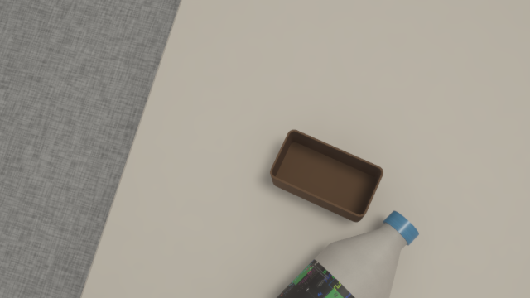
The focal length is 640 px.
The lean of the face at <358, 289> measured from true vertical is 76°.
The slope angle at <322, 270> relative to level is 42°.
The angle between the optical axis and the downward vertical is 13°.
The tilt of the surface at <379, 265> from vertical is 57°.
